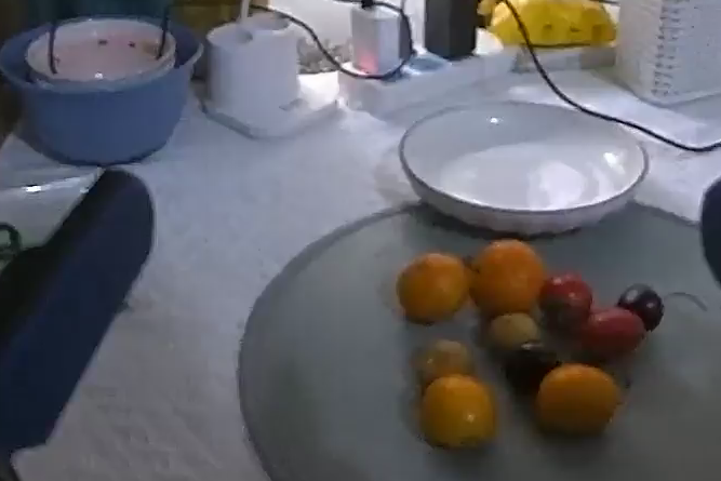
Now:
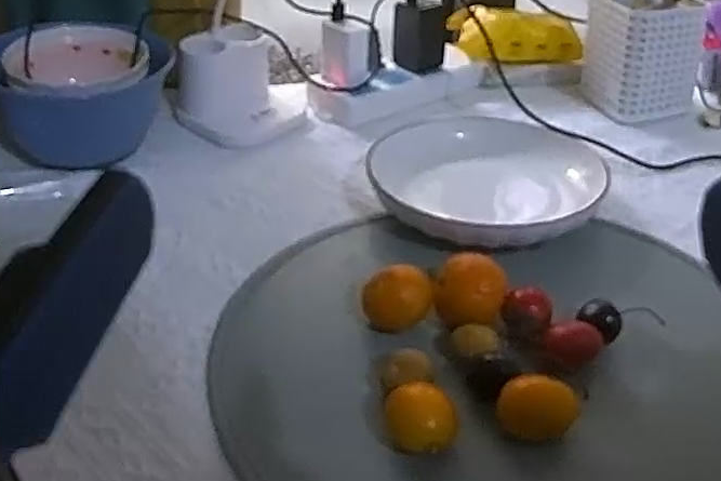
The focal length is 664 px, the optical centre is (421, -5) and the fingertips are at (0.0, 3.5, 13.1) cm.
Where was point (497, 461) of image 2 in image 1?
[538, 454]
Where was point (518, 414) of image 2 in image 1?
[558, 405]
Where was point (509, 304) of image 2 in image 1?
[548, 291]
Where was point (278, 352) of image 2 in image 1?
[311, 347]
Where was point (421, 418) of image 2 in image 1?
[459, 412]
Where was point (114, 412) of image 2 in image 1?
[144, 410]
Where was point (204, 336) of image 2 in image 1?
[236, 332]
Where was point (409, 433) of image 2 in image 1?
[447, 427]
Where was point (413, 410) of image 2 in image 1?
[451, 403]
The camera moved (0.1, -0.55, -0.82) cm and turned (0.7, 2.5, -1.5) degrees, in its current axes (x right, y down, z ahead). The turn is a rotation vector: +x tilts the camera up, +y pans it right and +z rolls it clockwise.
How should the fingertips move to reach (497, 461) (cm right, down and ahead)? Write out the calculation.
Match in image 1: (538, 454)
Lens distortion: too large to triangulate
Depth ≈ 24.6 cm
Right of the camera ≈ 3.5 cm
Down from the camera ≈ 21.2 cm
From the fingertips = (right, down, depth) - fingertips = (3.5, 21.2, 24.6) - (0.0, 3.5, 13.1) = (3.5, 17.7, 11.5) cm
Between the fingers? no
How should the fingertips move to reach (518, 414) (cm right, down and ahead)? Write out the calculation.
Match in image 1: (558, 405)
Lens distortion: too large to triangulate
Depth ≈ 25.2 cm
Right of the camera ≈ 4.3 cm
Down from the camera ≈ 18.8 cm
From the fingertips = (right, down, depth) - fingertips = (4.3, 18.8, 25.2) - (0.0, 3.5, 13.1) = (4.3, 15.3, 12.1) cm
Between the fingers? no
